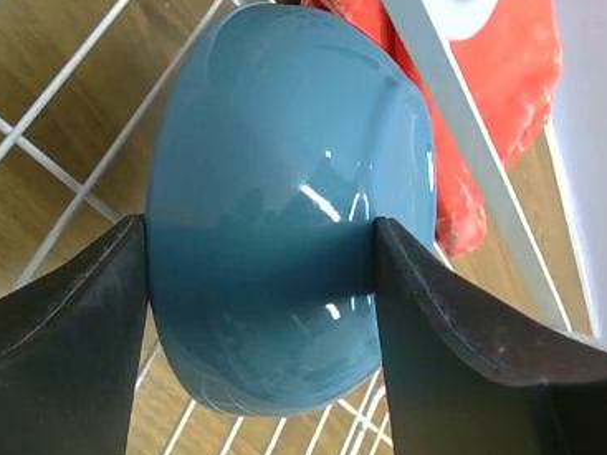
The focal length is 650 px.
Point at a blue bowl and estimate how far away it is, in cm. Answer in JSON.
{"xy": [295, 138], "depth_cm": 13.8}
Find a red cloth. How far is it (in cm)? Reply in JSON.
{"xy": [511, 62], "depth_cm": 43.8}
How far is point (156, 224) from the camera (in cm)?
13.6
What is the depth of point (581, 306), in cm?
77.8
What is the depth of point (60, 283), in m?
0.104
